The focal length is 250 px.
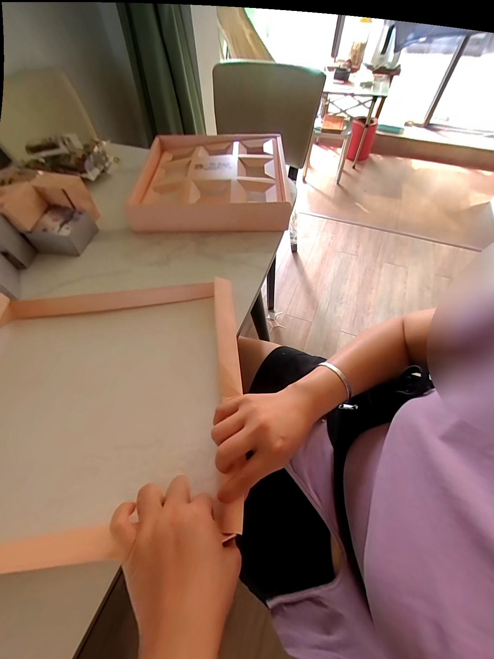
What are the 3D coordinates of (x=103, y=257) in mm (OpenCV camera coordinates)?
(-284, -142, 498)

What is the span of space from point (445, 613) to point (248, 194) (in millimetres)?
627

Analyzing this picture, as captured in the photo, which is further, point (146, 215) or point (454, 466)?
point (146, 215)

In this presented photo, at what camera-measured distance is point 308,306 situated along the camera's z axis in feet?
4.204

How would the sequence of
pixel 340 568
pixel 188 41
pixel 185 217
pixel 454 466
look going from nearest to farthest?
pixel 454 466, pixel 340 568, pixel 185 217, pixel 188 41

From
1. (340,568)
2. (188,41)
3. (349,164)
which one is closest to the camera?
(340,568)

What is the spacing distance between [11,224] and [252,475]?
0.571 meters

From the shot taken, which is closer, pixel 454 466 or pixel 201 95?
pixel 454 466

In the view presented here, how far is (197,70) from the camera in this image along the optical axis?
126.6 centimetres

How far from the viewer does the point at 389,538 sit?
0.716 feet

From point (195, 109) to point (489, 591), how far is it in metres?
1.808

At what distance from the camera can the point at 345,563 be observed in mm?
305

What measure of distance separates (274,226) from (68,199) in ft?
1.350

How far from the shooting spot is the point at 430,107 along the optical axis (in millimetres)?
1794

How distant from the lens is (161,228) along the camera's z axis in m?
0.530

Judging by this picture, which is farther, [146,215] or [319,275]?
[319,275]

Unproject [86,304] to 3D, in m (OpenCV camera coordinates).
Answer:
(-0.257, -0.040, 0.401)

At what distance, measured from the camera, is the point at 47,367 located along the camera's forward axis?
352 mm

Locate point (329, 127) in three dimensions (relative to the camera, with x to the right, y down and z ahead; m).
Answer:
(0.511, -1.242, 1.550)

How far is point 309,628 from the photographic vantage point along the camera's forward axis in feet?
1.075

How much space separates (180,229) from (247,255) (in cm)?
16.0

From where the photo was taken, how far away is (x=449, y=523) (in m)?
0.183

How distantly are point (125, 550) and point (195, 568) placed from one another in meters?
0.062
